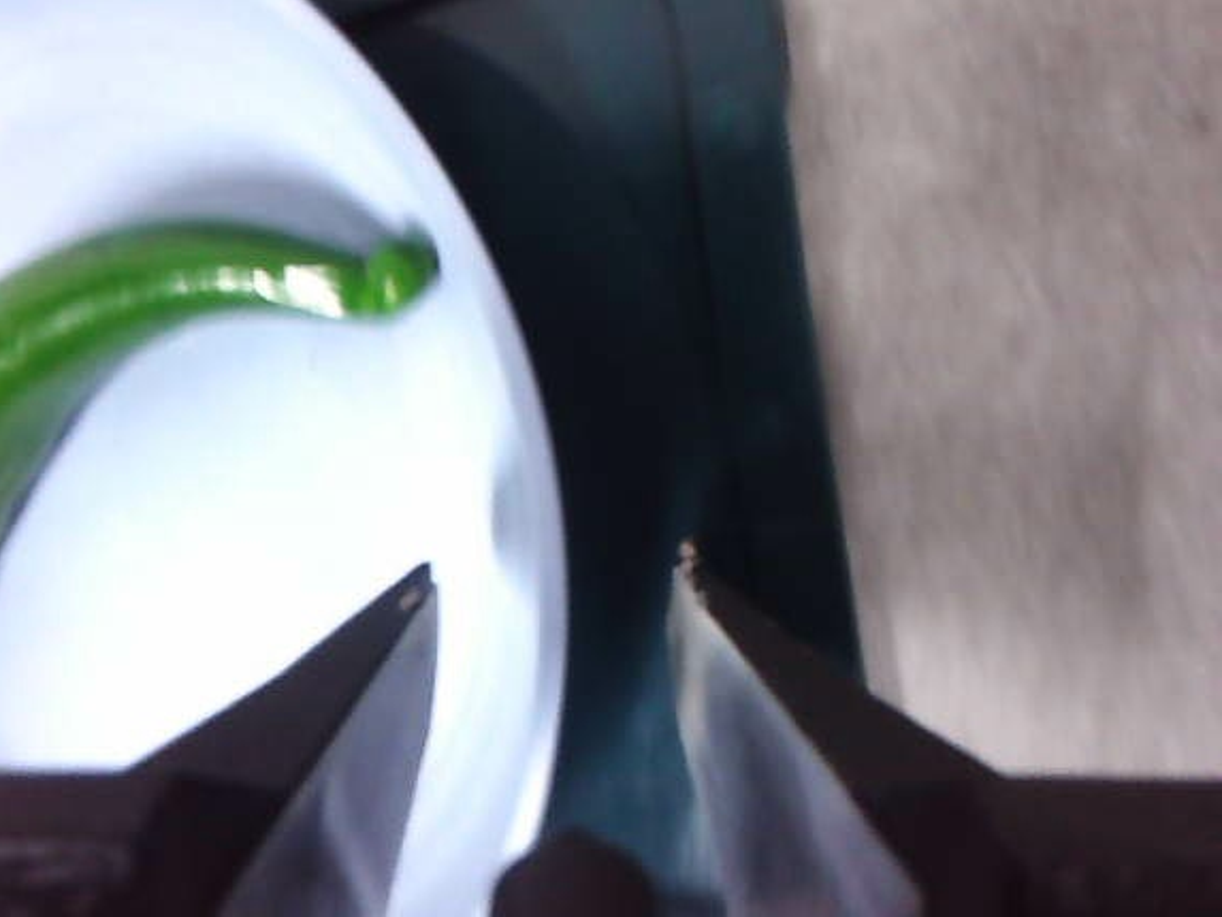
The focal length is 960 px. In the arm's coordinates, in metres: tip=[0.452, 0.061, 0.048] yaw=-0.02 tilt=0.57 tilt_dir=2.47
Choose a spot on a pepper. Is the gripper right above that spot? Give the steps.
Pepper: at (60, 374)
Where the gripper would land: (576, 626)
Error right in the picture ~ -0.093 m
Error up in the picture ~ 0.031 m
Picture right, in the arm's axes = (cos(yaw), sin(yaw)) = (cos(-0.02), sin(-0.02)) = (1.000, -0.020)
Picture up, in the arm's axes = (-sin(yaw), cos(yaw)) = (0.020, 1.000)
Move = error right * picture right + error up * picture up = -0.093 * (1.000, -0.020) + 0.031 * (0.020, 1.000) = (-0.092, 0.033) m
Target = tip + move = (0.452, 0.061) + (-0.092, 0.033) = (0.360, 0.094) m
Length of the move = sqrt((-0.092)**2 + 0.033**2) = 0.098 m
Lined up (within 0.02 m)? 0.098 >= 0.02, so no
